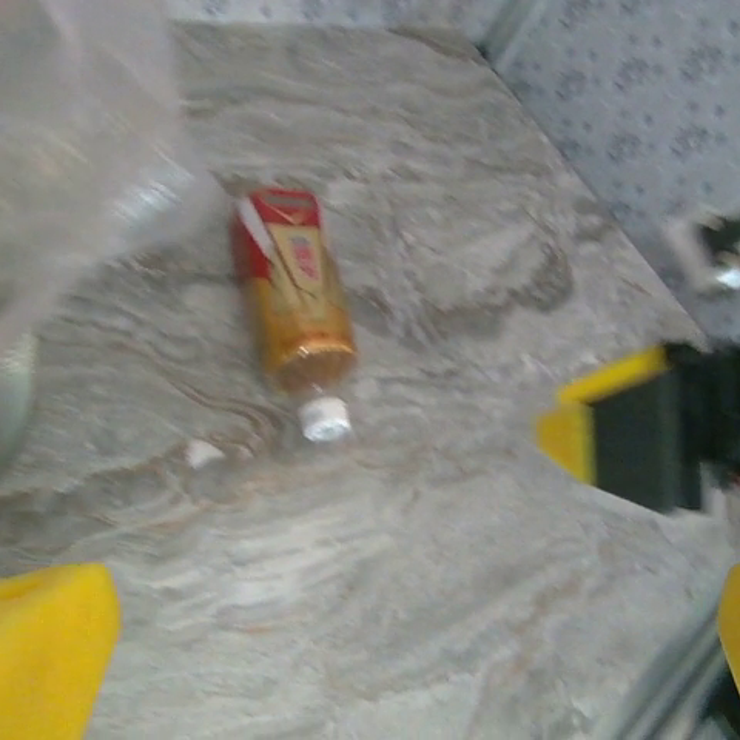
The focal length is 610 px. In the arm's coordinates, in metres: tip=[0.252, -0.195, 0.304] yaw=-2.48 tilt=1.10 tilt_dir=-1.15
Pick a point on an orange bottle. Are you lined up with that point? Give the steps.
Orange bottle: at (285, 269)
Spot straight below the gripper: (183, 727)
Error right in the picture ~ 0.003 m
Error up in the picture ~ 0.261 m
Picture right, in the arm's axes = (cos(yaw), sin(yaw)) = (cos(-2.48), sin(-2.48)) = (-0.789, -0.614)
Picture up, in the arm's axes = (-sin(yaw), cos(yaw)) = (0.614, -0.789)
Move = error right * picture right + error up * picture up = 0.003 * (-0.789, -0.614) + 0.261 * (0.614, -0.789) = (0.158, -0.208) m
Target = tip + move = (0.252, -0.195) + (0.158, -0.208) = (0.410, -0.403) m
Distance to move = sqrt(0.158**2 + (-0.208)**2) = 0.261 m
Lined up (within 0.02 m)? 0.261 >= 0.02, so no
